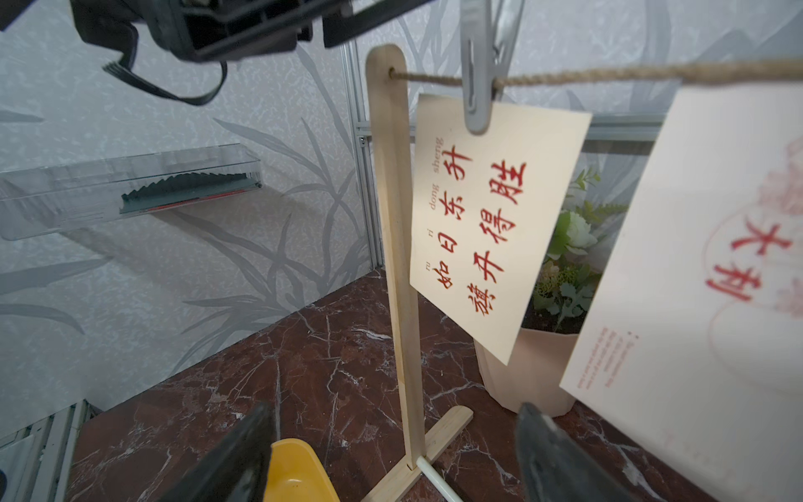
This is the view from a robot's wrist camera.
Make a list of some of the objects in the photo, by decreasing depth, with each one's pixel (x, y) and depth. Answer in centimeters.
clear plastic box: [108, 187], 49.6 cm
potted plant: [564, 288], 41.8 cm
yellow plastic bowl: [296, 474], 38.5 cm
wooden stand: [388, 98], 18.7 cm
white greeting card: [487, 206], 16.1 cm
metal clothespin: [486, 55], 13.0 cm

